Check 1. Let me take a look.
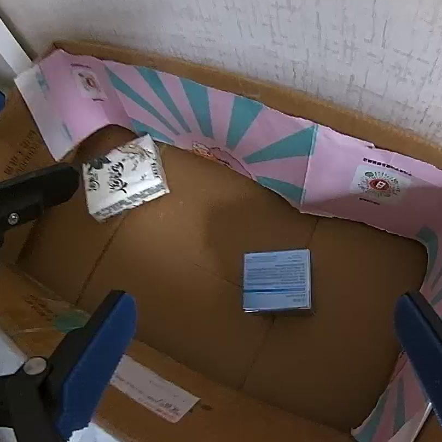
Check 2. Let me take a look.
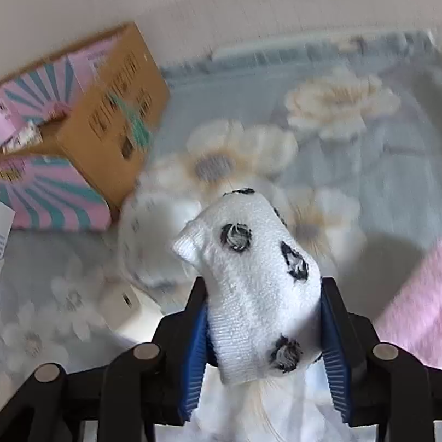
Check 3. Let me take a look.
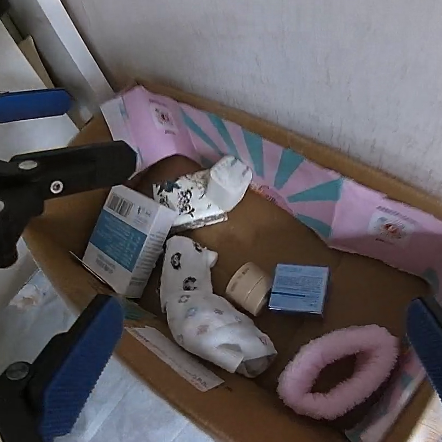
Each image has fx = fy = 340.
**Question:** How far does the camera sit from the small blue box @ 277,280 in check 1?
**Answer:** 0.172m

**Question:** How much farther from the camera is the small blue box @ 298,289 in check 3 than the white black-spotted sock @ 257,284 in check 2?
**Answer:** 0.119m

